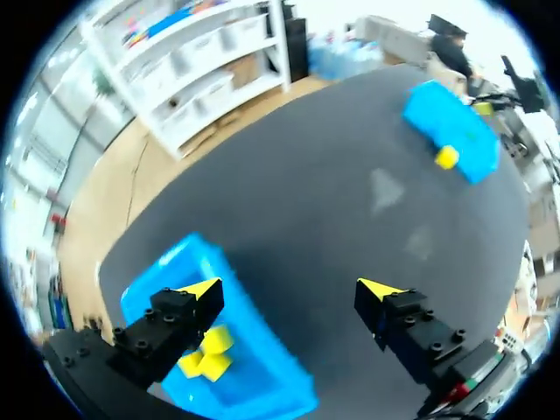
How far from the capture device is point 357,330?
0.189 m

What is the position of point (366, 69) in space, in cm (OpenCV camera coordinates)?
(69.5, -129.4, 116.1)

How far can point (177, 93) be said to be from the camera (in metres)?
0.900

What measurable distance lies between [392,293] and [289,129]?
30.3 cm

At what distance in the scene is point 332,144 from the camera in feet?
0.940

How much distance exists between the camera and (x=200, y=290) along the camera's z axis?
0.088 meters

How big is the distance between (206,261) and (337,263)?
6.12 inches

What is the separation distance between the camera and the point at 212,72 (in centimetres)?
105.6

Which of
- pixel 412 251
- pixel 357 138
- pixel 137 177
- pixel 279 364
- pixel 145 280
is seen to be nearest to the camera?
pixel 279 364

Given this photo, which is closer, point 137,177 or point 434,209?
point 434,209

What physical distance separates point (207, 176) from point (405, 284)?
0.349 metres

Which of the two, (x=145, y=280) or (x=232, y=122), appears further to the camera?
(x=232, y=122)

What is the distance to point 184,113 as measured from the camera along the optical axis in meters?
1.008

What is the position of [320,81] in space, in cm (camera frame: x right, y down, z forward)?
(31.5, -129.8, 145.2)

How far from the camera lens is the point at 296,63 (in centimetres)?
126.5

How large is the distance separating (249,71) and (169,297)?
1.677 m

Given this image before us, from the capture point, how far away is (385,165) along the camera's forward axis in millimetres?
265

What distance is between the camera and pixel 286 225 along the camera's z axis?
24.7 cm

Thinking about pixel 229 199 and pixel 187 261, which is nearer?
pixel 187 261

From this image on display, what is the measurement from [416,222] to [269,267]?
22.5 centimetres

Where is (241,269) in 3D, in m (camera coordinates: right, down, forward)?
(-0.062, 0.074, 0.231)

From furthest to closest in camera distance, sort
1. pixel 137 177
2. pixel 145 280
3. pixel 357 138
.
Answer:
1. pixel 137 177
2. pixel 357 138
3. pixel 145 280

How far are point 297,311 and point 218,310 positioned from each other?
0.444 feet
